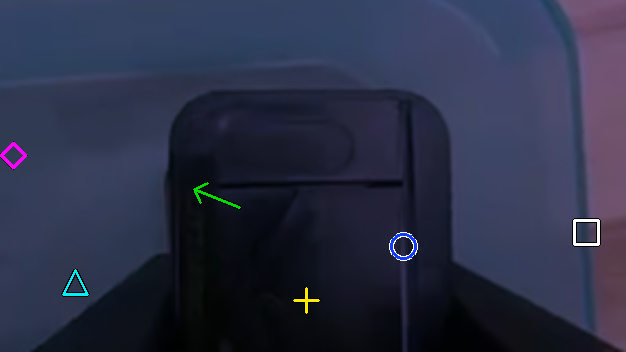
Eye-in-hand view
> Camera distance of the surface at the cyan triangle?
17.0 cm
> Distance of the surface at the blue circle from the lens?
8.6 cm
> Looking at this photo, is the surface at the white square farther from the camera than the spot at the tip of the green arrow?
Yes
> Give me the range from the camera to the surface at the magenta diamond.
16.7 cm
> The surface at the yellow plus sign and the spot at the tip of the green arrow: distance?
1.7 cm
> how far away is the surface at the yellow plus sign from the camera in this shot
8.5 cm
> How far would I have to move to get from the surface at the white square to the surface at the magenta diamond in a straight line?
13.6 cm
